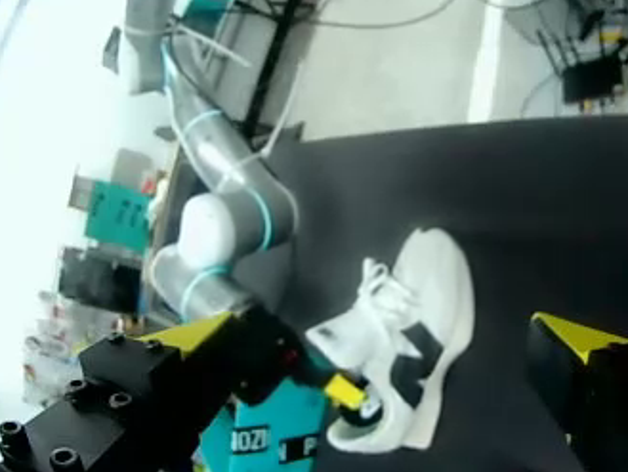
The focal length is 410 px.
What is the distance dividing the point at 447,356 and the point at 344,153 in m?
0.437

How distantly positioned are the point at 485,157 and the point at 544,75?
3.128ft

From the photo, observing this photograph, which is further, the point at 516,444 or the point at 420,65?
the point at 420,65

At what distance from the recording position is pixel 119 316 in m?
2.764

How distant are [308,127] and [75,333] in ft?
8.383

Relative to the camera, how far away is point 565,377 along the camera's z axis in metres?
0.079

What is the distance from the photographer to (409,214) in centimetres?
56.1

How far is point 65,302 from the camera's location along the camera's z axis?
2.837 meters

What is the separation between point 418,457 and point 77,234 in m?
3.107

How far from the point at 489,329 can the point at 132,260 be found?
110.37 inches

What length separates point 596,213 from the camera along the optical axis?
0.326 meters

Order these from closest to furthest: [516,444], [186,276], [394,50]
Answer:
[516,444]
[186,276]
[394,50]

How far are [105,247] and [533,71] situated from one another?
288.9 cm

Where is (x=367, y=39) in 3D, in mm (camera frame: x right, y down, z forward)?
(302, -1197, 2241)

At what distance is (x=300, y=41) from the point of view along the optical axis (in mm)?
3084

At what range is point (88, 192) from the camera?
2536 mm

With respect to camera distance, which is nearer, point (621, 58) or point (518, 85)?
point (621, 58)

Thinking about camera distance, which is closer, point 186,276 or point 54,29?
point 186,276

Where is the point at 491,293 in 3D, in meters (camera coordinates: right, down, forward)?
(0.197, 0.070, 0.423)

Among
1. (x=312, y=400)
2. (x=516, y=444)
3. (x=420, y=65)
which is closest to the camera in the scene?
(x=516, y=444)

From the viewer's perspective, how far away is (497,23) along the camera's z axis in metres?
1.336

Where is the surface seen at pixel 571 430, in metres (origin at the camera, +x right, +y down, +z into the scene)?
(0.057, 0.050, 0.073)

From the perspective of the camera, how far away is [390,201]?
1.974 ft
